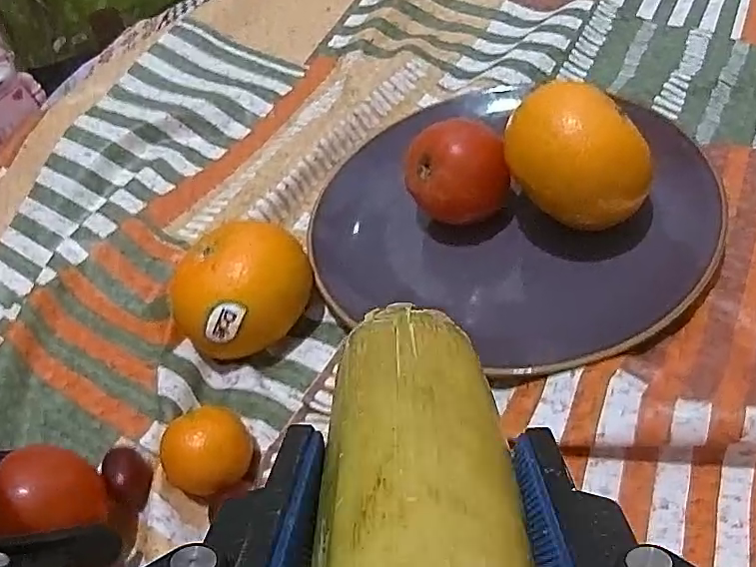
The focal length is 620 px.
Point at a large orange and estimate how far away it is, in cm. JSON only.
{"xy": [572, 150], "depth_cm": 24.0}
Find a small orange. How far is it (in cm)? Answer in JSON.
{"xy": [207, 447], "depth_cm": 20.2}
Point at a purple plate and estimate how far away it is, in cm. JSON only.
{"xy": [544, 298], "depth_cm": 25.4}
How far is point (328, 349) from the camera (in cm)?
25.5
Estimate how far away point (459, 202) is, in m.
0.27
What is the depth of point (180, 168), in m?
0.38
